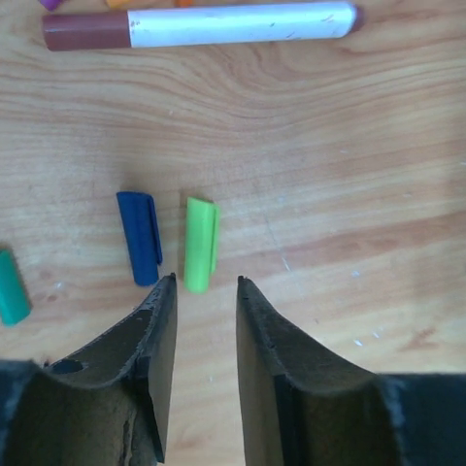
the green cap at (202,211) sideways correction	Left: 0.1 inches.
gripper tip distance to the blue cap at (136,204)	1.8 inches.
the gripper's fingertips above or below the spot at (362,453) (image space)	Above.
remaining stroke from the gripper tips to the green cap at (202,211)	1.5 inches.
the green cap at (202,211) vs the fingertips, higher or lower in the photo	Higher.
